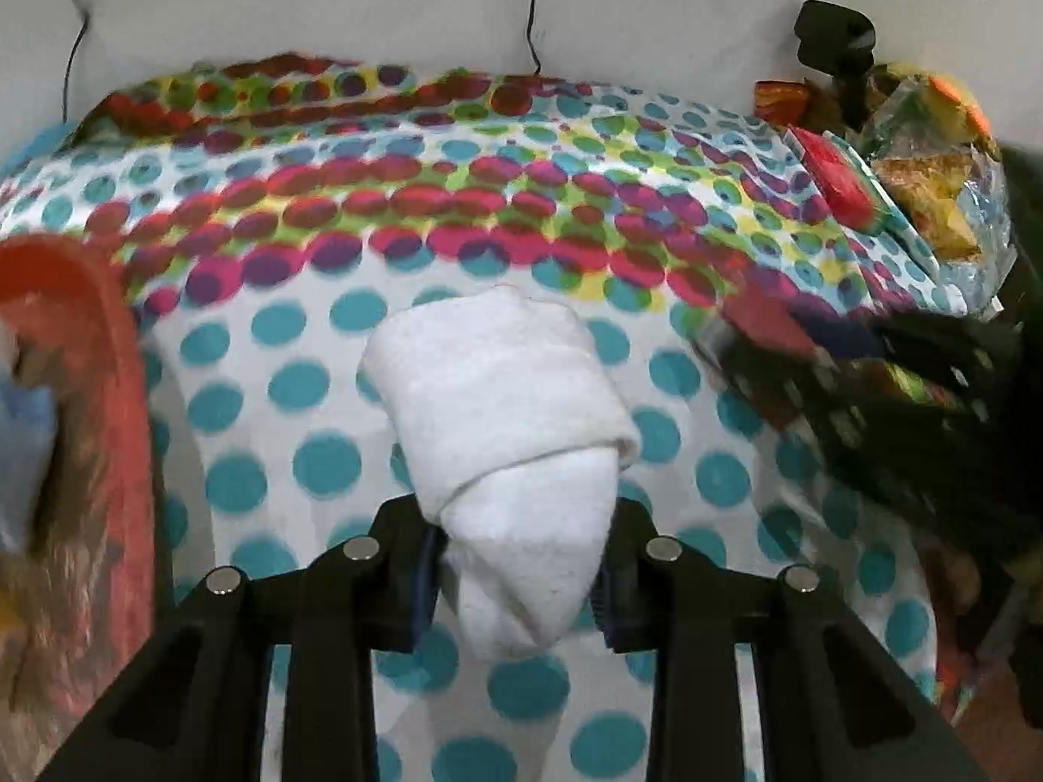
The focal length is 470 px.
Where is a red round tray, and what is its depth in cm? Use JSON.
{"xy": [117, 358], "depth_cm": 11.1}
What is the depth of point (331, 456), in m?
0.14
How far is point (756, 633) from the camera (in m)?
0.06
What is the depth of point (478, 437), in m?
0.08
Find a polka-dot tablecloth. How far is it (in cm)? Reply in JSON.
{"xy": [277, 373], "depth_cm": 16.1}
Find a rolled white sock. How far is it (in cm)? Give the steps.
Location: (505, 418)
Edges: (418, 501), (633, 422)
Size in the image = √((633 − 418)² + (501 − 422)²) = 229 px
Actual size ≈ 4.4 cm
Depth = focal length × actual size / size in the image = 470 × 4.4 / 229 = 9.0 cm
